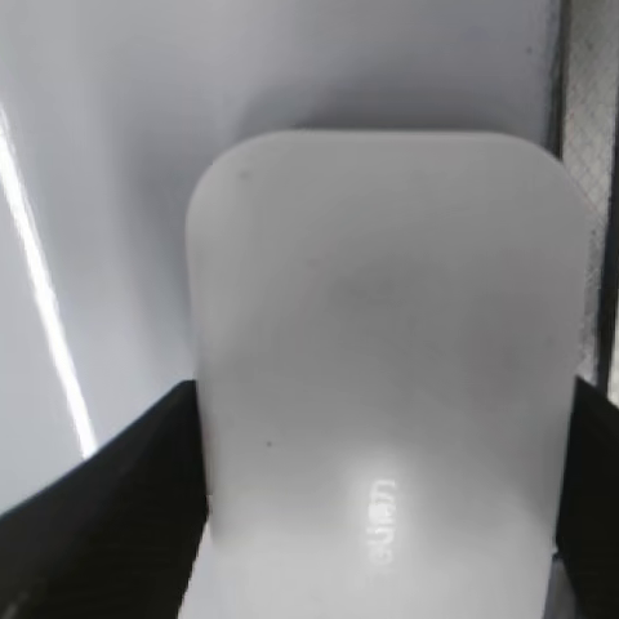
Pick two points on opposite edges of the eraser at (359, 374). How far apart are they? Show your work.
True size ≈ 6.0 cm
Opposite edges: (197, 374), (574, 374)
Apparent size = 574 − 197 = 377 px
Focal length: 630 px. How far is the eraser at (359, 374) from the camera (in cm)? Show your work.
Distance from the camera = focal length × true size ÷ apparent size = 630 × 6.0 ÷ 377 = 10.0 cm
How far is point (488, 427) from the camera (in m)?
0.103
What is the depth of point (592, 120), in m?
0.116
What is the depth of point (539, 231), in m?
0.095
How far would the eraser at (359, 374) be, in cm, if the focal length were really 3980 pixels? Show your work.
Distance from the camera = focal length × true size ÷ apparent size = 3980 × 6.0 ÷ 377 = 63.3 cm
